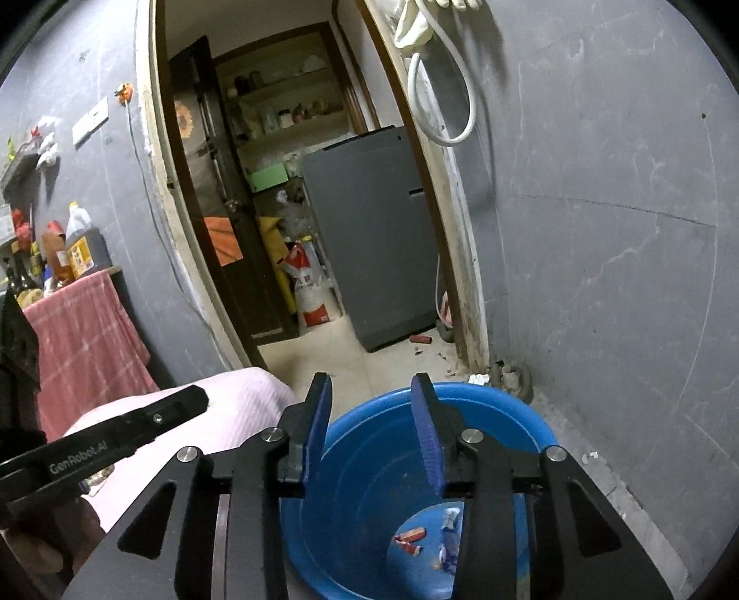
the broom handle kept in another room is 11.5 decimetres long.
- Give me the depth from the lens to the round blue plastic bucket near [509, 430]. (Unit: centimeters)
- Approximately 25.2cm.
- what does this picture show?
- it shows a gripper over a blue tub in a home, facing a doorway into a cluttered storage area.
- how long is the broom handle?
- it's 11.5 decimetres long.
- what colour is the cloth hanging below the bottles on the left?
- it's pink.
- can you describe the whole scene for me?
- a gripper with two dark jaws is held over a round blue plastic tub with a few bits of litter in the bottom. grey marbled walls surround it, with bottles and a pink cloth off to the left. through an open doorway there's a big grey appliance and some cluttered shelves.
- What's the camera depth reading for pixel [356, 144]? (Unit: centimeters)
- Approximately 94.9cm.
